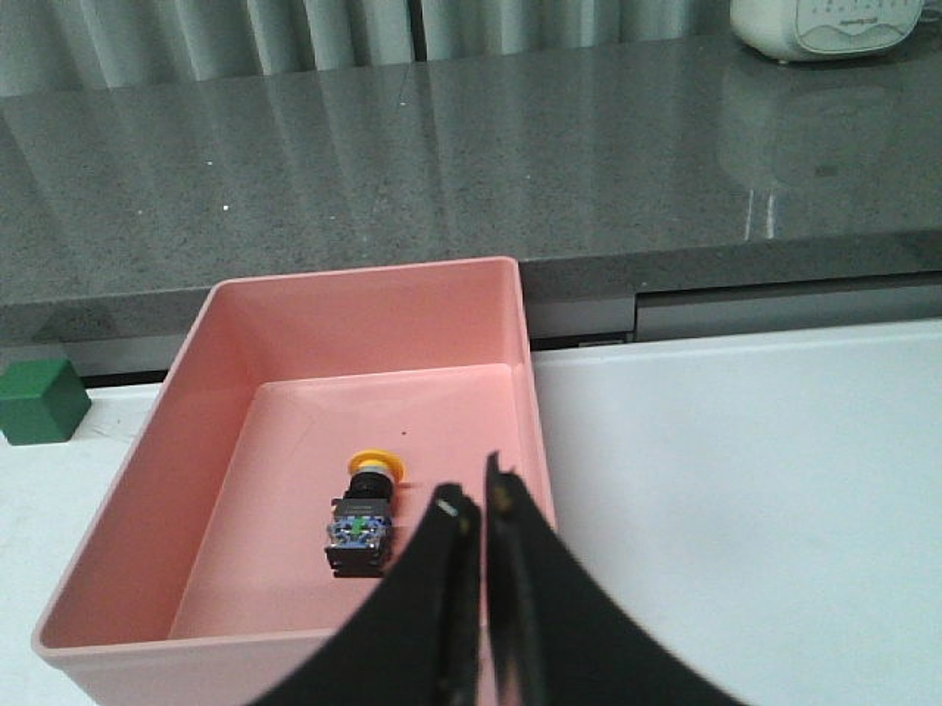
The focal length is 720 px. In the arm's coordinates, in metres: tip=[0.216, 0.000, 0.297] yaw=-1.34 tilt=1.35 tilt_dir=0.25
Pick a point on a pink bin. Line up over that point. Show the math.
Pink bin: at (131, 486)
Spot straight below the gripper: below the image
Gap right in the image ≈ -0.213 m
Gap up in the image ≈ 0.217 m
Image right, in the arm's axes = (cos(yaw), sin(yaw)) = (cos(-1.34), sin(-1.34)) = (0.229, -0.973)
Image up, in the arm's axes = (-sin(yaw), cos(yaw)) = (0.973, 0.229)
Move = gap right · image right + gap up · image up = -0.213 · (0.229, -0.973) + 0.217 · (0.973, 0.229) = (0.162, 0.257) m
Goal = tip + move = (0.216, 0.000) + (0.162, 0.257) = (0.378, 0.257) m
Distance to move = √(0.162² + 0.257²) = 0.304 m
Lined up to begin with (within 0.02 m)? 0.304 ≥ 0.02, so no
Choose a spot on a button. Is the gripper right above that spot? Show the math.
Button: at (365, 511)
Spot straight below the gripper: below the image
Gap right in the image ≈ -0.095 m
Gap up in the image ≈ 0.240 m
Image right, in the arm's axes = (cos(yaw), sin(yaw)) = (cos(-1.34), sin(-1.34)) = (0.229, -0.973)
Image up, in the arm's axes = (-sin(yaw), cos(yaw)) = (0.973, 0.229)
Move = gap right · image right + gap up · image up = -0.095 · (0.229, -0.973) + 0.240 · (0.973, 0.229) = (0.212, 0.147) m
Goal = tip + move = (0.216, 0.000) + (0.212, 0.147) = (0.428, 0.147) m
Distance to move = √(0.212² + 0.147²) = 0.258 m
Lined up (within 0.02 m)? 0.258 ≥ 0.02, so no
